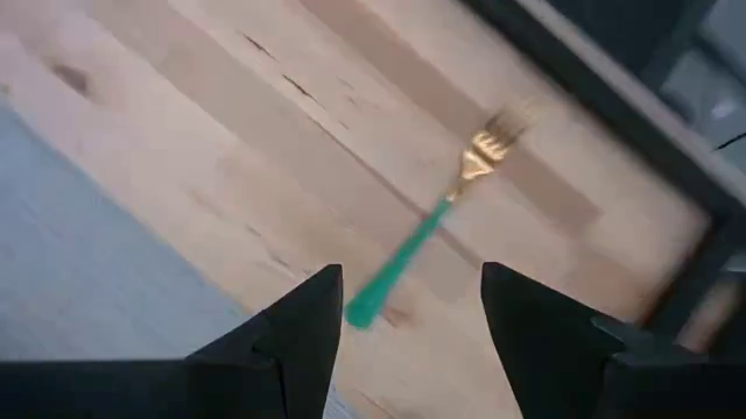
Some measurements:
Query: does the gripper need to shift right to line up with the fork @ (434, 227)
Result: yes
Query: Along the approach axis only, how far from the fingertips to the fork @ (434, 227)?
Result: roughly 15.1 cm
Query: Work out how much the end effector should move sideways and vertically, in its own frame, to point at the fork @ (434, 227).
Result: 3.1 cm to the right / 4.9 cm down
